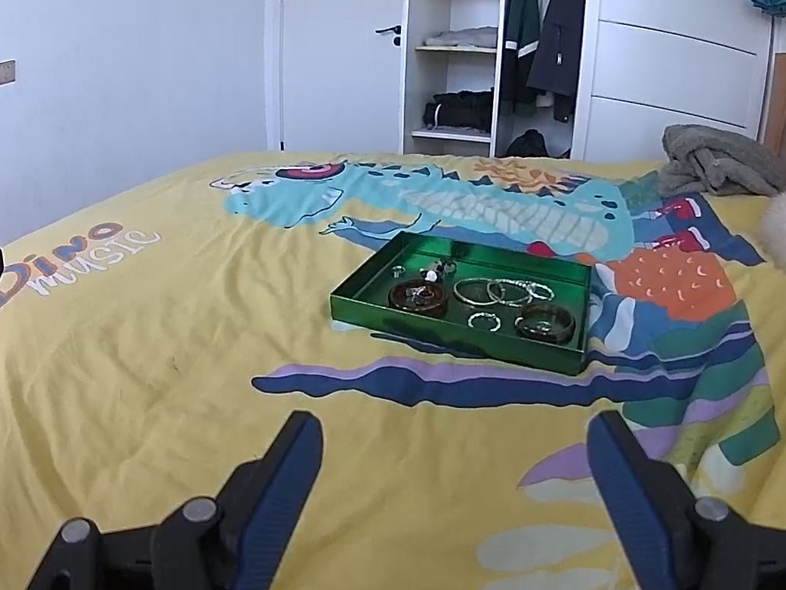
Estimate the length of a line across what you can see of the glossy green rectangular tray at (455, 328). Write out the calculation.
Physical span ≈ 31.6 cm
Edge pixels: (347, 277), (587, 321)
Span in pixels = √((587 − 347)² + (321 − 277)²) = 244 px
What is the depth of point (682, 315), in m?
0.54
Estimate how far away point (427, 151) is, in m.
2.04
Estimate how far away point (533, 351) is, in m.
0.49
